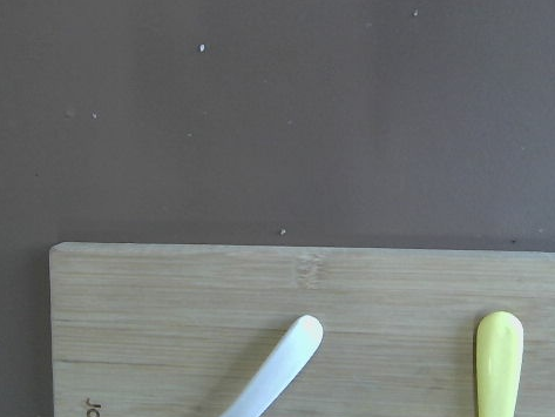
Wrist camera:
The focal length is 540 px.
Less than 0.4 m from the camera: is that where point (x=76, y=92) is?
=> yep
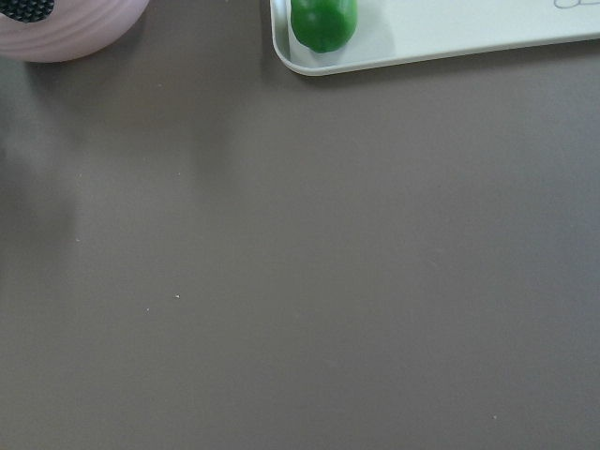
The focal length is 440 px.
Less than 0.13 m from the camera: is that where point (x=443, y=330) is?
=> nope
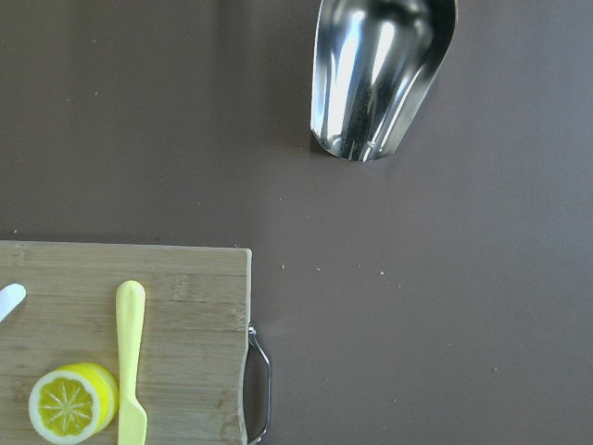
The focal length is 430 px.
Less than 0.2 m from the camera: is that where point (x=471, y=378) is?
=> nope
